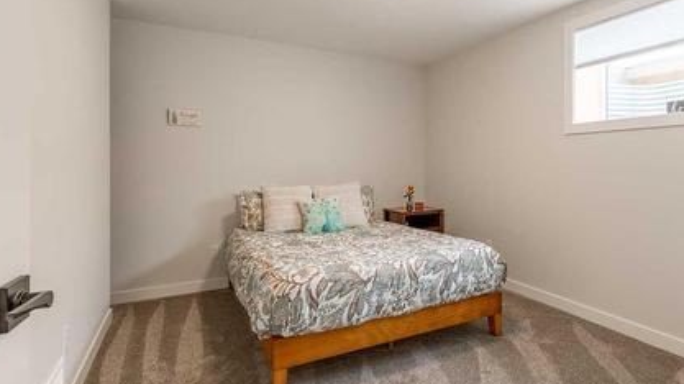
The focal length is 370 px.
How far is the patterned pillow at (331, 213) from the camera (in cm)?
318.6
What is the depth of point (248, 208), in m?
3.254
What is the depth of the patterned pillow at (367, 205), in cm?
377.5
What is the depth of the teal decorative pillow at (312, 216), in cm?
312.1
